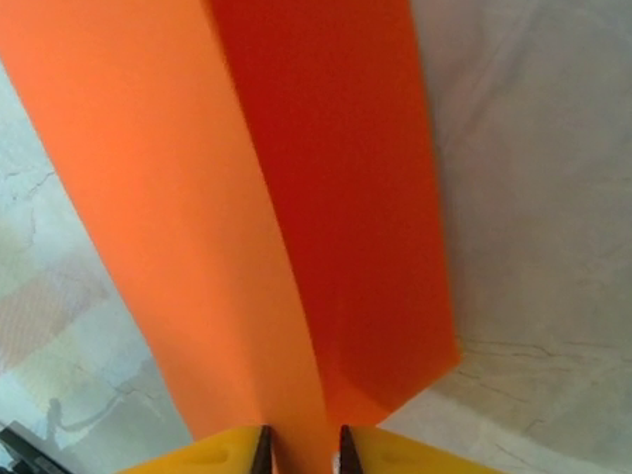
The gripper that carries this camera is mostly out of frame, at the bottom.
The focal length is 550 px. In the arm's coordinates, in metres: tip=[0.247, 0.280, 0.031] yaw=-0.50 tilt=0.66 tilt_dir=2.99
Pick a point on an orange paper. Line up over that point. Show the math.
Orange paper: at (210, 63)
Going straight down, the gripper lands at: (304, 453)
Error right in the image ≈ -0.014 m
Error up in the image ≈ 0.063 m
Image right, in the arm's axes = (cos(yaw), sin(yaw)) = (cos(-0.50), sin(-0.50)) = (0.878, -0.479)
Image up, in the arm's axes = (-sin(yaw), cos(yaw)) = (0.479, 0.878)
Move = error right × image right + error up × image up = -0.014 × (0.878, -0.479) + 0.063 × (0.479, 0.878) = (0.018, 0.062) m
New position = tip + move = (0.247, 0.280) + (0.018, 0.062) = (0.265, 0.342) m
Length of the move = √(0.018² + 0.062²) = 0.065 m
Lined up to begin with (within 0.02 m)? 0.065 ≥ 0.02, so no
